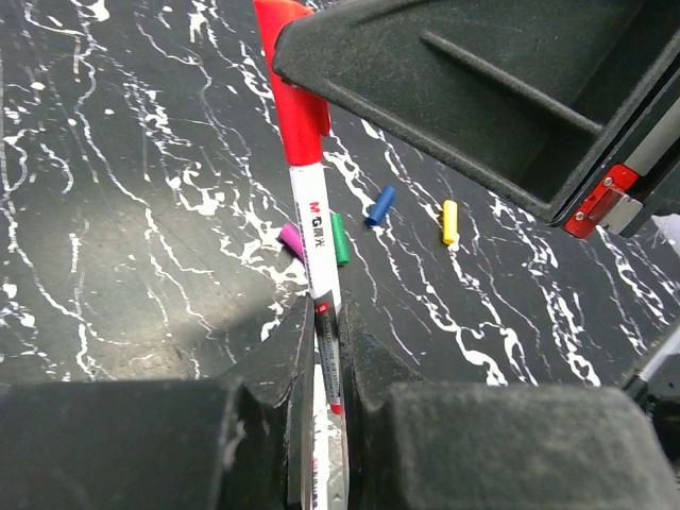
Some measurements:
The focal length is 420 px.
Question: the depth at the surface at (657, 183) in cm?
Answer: 10 centimetres

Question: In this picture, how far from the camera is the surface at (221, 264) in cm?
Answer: 30 centimetres

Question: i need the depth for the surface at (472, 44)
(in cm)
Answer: 10 centimetres

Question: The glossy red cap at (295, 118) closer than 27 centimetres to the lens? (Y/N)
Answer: Y

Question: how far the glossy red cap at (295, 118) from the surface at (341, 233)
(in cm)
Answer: 23 centimetres

